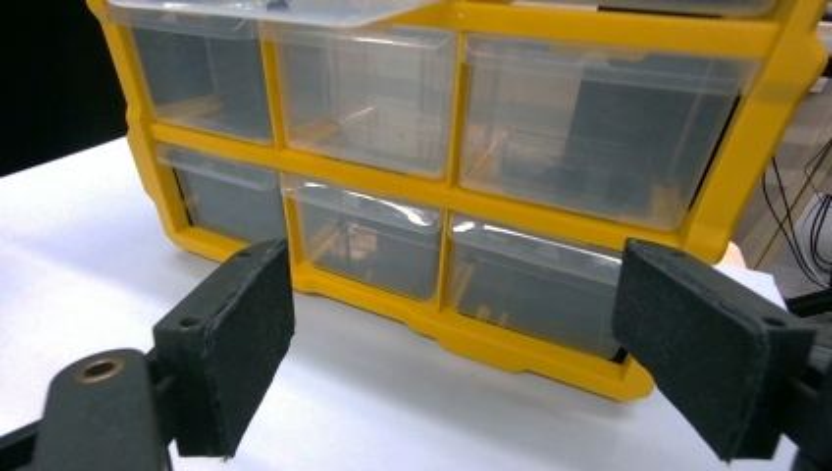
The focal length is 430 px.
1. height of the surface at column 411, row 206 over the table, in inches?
4.0
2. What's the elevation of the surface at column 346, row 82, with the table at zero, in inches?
6.6
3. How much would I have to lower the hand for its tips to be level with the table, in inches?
6.4
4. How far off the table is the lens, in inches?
9.0
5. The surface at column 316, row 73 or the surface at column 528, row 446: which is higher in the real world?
surface at column 316, row 73
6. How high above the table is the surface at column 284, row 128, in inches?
5.2
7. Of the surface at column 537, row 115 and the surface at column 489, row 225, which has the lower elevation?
surface at column 489, row 225
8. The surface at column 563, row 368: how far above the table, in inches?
0.8
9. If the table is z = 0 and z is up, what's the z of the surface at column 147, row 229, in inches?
0.0
